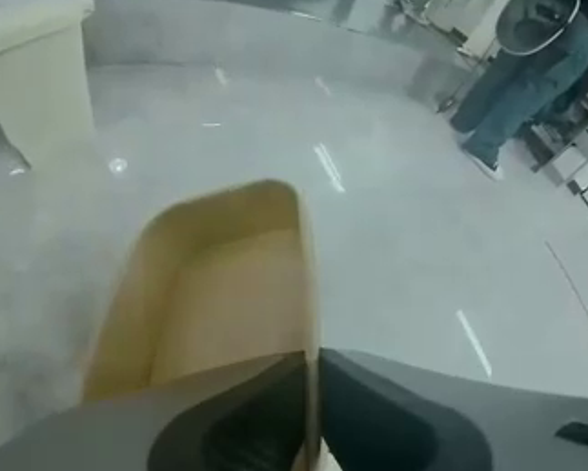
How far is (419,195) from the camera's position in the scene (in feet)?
3.404

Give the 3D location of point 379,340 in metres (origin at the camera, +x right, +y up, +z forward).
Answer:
(0.220, -0.282, 0.683)

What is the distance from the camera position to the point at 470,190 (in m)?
1.193

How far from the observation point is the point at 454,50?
182.9 cm

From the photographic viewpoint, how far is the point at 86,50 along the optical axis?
2.700 ft

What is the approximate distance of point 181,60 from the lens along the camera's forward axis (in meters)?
1.031

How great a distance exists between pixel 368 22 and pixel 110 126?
1489 millimetres

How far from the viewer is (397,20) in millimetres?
1689

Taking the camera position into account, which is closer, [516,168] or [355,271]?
[355,271]

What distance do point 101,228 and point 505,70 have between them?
1947 millimetres

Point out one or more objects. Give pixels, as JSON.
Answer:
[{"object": "cream trash bin", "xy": [35, 80]}, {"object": "container", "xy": [210, 290]}]

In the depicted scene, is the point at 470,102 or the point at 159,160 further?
the point at 470,102

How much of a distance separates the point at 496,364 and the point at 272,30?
158.1cm

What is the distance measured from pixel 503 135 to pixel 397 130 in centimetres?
59.8

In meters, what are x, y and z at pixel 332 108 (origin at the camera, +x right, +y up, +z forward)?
(0.174, 0.597, 1.184)

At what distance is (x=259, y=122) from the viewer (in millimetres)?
982

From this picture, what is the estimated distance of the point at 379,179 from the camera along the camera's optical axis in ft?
3.321

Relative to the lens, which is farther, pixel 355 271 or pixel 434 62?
pixel 434 62
